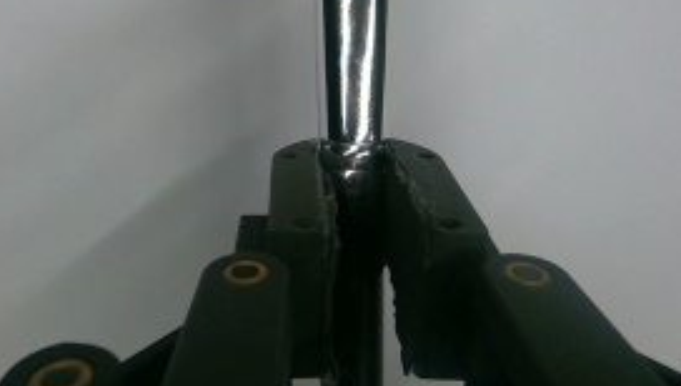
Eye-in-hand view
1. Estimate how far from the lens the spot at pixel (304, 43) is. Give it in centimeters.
14.3 cm
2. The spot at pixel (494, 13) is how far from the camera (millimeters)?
148 mm
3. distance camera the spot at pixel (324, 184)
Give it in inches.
3.5 in
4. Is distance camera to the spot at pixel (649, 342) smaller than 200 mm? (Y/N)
Y
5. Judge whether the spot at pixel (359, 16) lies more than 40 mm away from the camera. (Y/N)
Y
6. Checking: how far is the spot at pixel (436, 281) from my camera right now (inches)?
3.0 in
